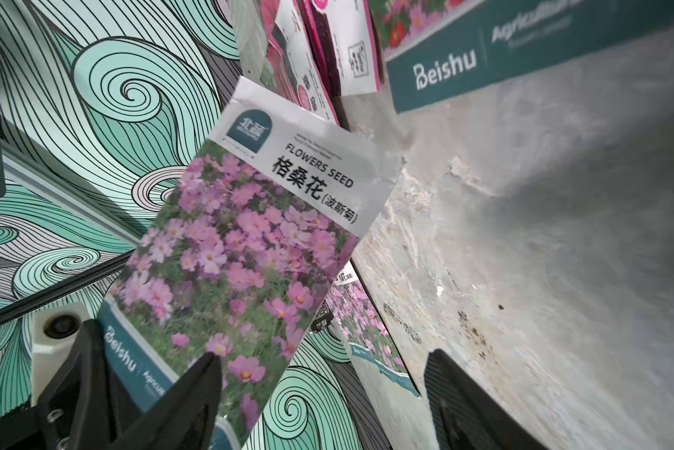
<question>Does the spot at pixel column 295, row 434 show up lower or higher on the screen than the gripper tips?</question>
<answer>lower</answer>
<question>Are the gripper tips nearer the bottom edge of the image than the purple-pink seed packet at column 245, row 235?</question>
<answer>yes</answer>
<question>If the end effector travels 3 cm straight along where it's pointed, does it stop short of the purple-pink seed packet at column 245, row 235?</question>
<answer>yes</answer>
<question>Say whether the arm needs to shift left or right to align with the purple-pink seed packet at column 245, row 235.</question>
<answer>left</answer>
